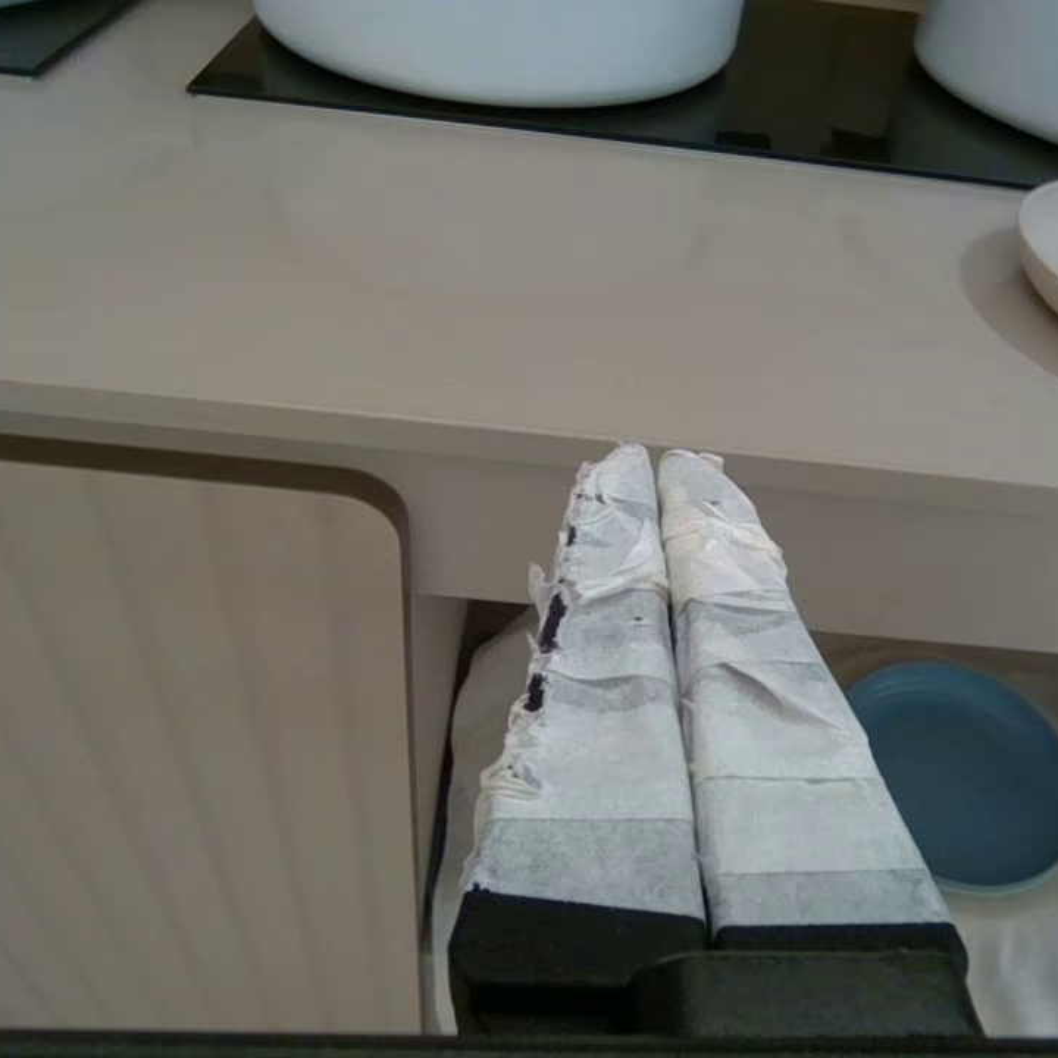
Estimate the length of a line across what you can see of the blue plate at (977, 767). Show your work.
Actual size ≈ 18.5 cm
Edge pixels: (926, 663), (1033, 882)
Size in pixels = √((1033 − 926)² + (882 − 663)²) = 244 px
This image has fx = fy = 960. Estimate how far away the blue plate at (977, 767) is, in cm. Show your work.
Depth = focal length × actual size / size in pixels = 960 × 18.5 / 244 = 72.8 cm
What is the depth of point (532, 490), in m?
0.37
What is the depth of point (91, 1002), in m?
0.71
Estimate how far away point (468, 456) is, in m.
0.35
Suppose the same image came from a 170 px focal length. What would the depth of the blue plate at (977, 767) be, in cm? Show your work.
Depth = focal length × actual size / size in pixels = 170 × 18.5 / 244 = 12.9 cm
